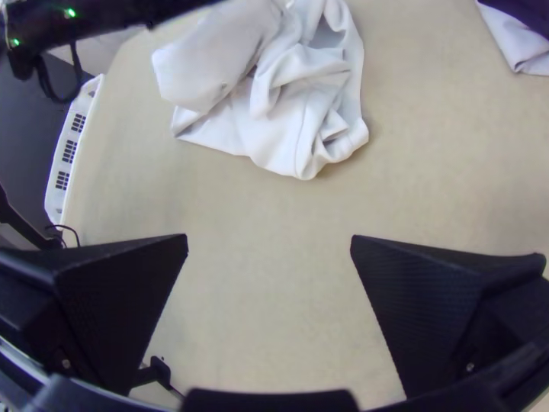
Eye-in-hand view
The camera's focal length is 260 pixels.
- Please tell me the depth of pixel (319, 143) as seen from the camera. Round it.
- Pixel (319, 143) has a depth from the camera of 9 inches.
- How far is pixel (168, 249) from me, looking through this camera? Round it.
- From where the picture was taken, pixel (168, 249) is about 3 inches away.
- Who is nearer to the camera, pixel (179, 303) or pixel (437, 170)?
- Between pixel (179, 303) and pixel (437, 170), the lens is nearest to pixel (437, 170).
